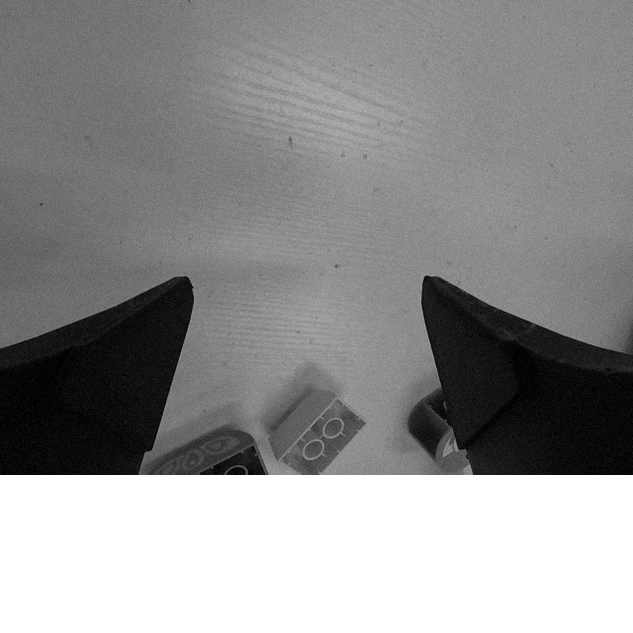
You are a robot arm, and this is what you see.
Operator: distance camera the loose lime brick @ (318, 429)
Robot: ~0.218 metres.
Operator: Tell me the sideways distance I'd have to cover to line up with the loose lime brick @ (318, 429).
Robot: Right: 0.006 metres.
